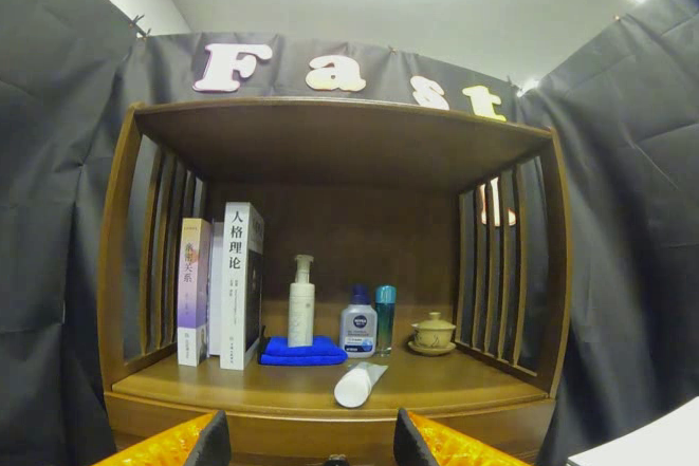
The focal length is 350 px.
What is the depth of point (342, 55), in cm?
125.7
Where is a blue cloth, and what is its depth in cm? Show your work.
Pixel: (320, 354)
Endpoints: (263, 350), (344, 350)
Apparent span = 344 - 263 = 81 px
Actual span ≈ 12.4 cm
Depth = focal length * actual span / apparent span = 350 * 12.4 / 81 = 53.6 cm
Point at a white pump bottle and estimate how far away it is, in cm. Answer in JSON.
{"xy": [301, 291], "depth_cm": 57.6}
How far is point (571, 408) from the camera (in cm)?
85.6
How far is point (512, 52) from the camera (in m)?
1.270
